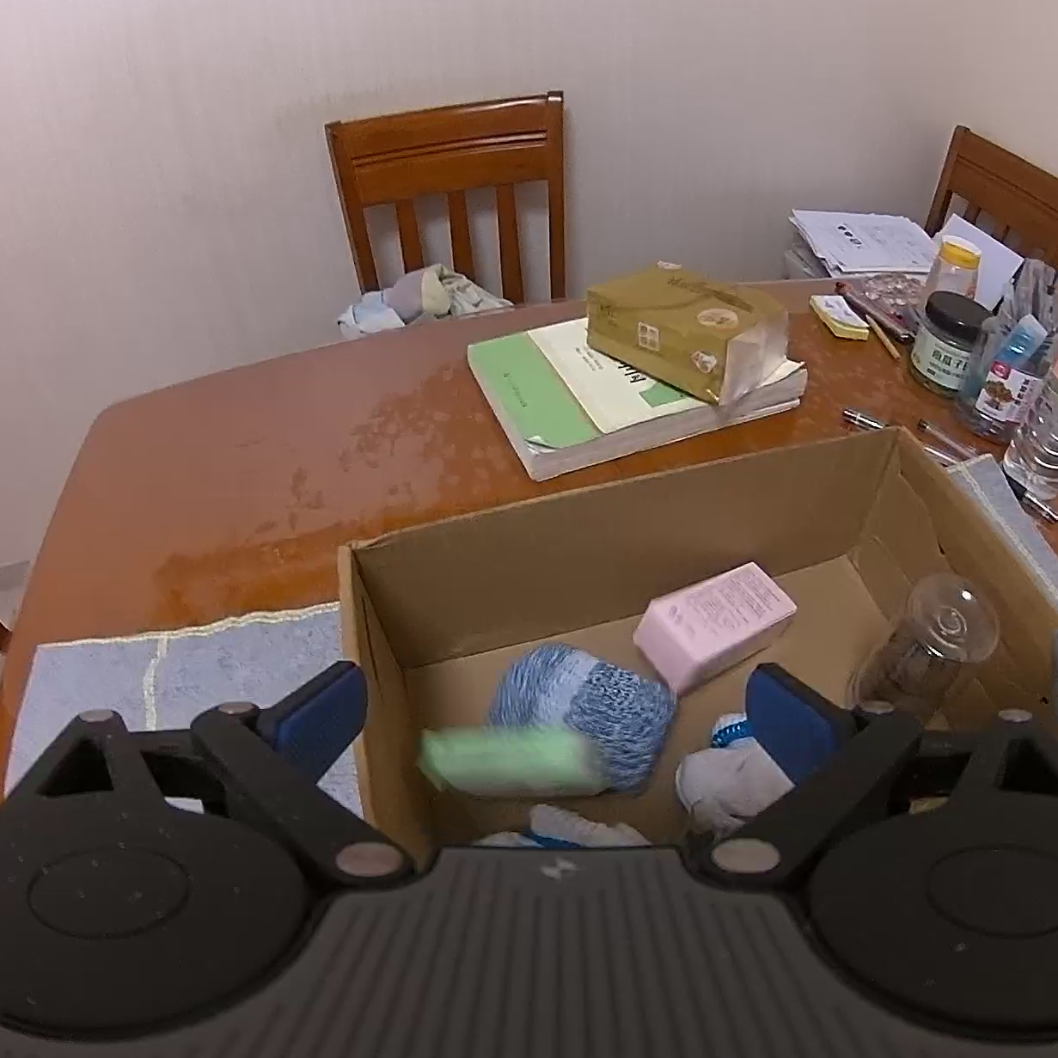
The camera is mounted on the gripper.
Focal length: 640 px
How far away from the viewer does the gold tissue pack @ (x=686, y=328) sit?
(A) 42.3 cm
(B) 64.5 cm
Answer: (A) 42.3 cm
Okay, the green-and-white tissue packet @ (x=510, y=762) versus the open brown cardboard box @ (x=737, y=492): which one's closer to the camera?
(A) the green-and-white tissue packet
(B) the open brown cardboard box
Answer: (A) the green-and-white tissue packet
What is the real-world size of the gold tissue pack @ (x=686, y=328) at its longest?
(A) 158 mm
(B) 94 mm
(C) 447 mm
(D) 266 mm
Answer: (A) 158 mm
